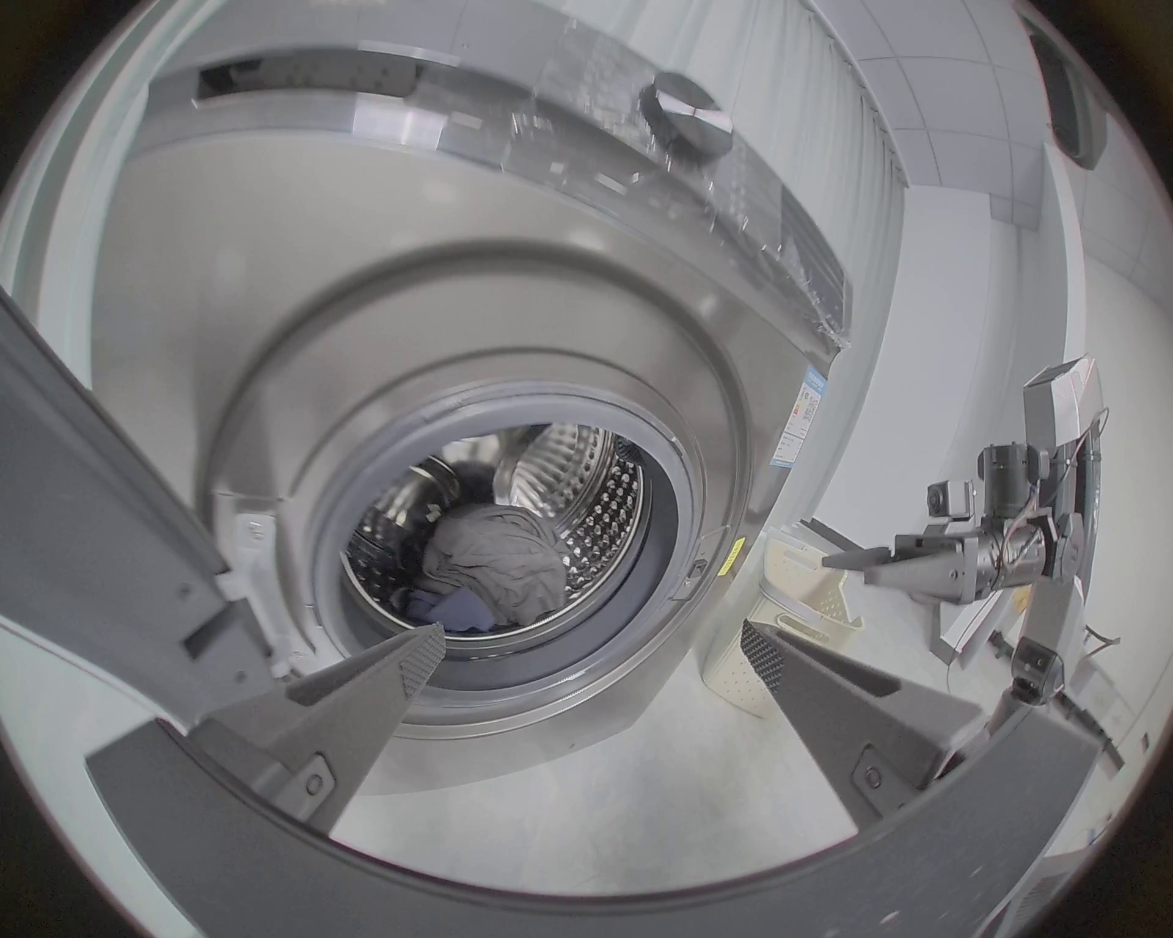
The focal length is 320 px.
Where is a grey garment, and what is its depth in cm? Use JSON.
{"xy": [503, 552], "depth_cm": 36.0}
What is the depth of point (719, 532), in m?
0.318
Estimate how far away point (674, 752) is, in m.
0.497
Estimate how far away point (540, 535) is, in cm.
40.9
